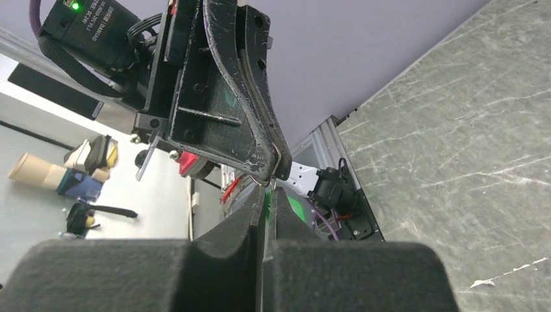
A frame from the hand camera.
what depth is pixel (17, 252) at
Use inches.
80.9 inches
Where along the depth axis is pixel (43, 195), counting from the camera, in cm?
239.2 centimetres
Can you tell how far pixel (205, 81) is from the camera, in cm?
18.0 centimetres
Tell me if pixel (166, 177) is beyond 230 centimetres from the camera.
Yes
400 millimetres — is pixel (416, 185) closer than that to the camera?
No
